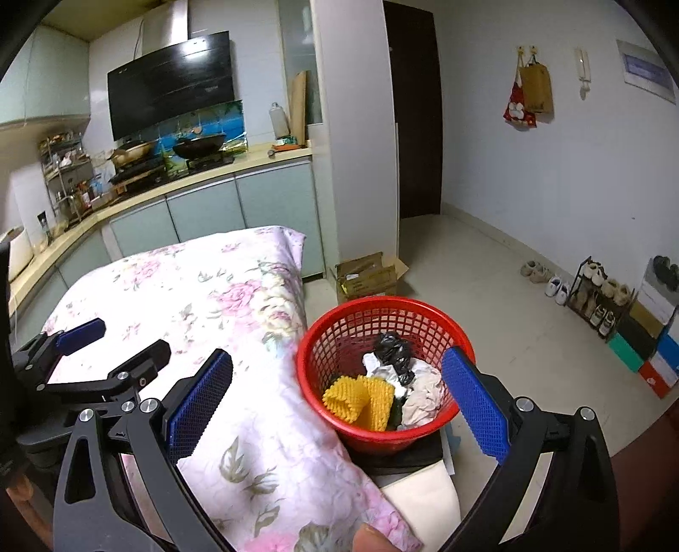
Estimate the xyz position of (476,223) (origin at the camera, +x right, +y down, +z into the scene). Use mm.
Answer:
(1214, -478, 2015)

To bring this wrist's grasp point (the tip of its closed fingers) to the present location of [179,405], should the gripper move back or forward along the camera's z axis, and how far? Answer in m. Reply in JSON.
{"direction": "back", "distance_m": 0.063}

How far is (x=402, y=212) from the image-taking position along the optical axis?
226.2cm

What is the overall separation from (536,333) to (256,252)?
1.333 m

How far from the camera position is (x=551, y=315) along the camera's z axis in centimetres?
109.6

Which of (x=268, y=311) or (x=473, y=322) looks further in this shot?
(x=473, y=322)

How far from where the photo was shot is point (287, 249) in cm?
53.1

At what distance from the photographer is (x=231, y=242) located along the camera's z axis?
0.534m

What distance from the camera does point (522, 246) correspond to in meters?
1.597

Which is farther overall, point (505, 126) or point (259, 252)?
point (505, 126)

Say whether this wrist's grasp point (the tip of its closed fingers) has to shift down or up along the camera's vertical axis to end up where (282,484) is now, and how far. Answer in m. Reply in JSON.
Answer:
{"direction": "down", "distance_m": 0.125}

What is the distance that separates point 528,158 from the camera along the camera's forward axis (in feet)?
4.242

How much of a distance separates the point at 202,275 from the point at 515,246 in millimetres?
2055

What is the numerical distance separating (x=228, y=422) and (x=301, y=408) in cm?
7.3

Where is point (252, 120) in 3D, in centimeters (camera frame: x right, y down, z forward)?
(-55.7, -104.1, 142.4)

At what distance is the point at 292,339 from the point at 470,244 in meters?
1.890

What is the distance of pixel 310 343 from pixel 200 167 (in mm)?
1333

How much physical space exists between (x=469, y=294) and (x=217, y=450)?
4.793 feet

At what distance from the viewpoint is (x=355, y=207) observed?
1.117 metres

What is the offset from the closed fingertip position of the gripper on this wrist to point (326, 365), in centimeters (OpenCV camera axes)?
(-1.6, 8.4, 21.9)

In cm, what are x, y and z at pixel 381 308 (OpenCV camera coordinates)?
(6.3, 4.2, 36.6)

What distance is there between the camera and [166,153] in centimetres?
131.4

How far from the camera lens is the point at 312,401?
23.5 centimetres

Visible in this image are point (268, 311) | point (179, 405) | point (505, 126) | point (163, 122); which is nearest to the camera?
point (179, 405)

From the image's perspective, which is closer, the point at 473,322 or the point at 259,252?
the point at 259,252

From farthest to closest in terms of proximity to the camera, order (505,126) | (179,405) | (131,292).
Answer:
(505,126) > (131,292) > (179,405)

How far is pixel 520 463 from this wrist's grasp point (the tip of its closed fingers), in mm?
100
